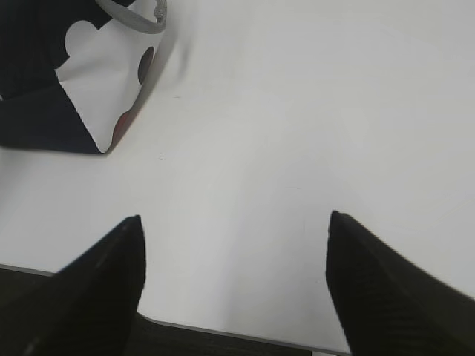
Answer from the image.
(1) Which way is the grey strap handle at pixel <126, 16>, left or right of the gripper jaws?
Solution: left
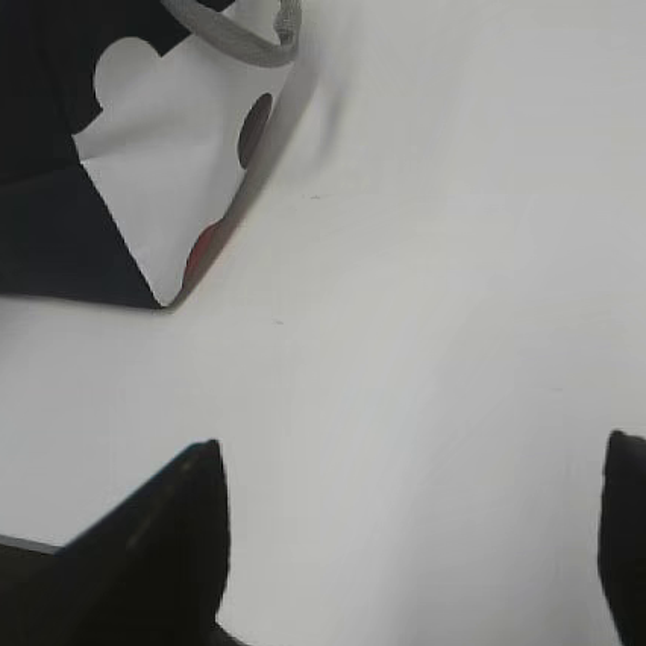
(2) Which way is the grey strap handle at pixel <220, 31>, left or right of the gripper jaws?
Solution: left
